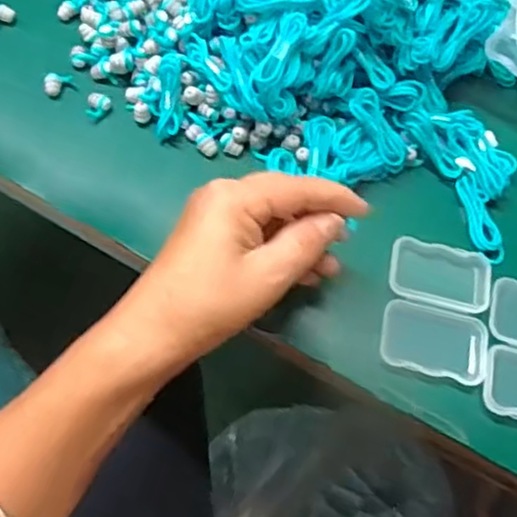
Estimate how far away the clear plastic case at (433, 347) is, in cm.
35.5
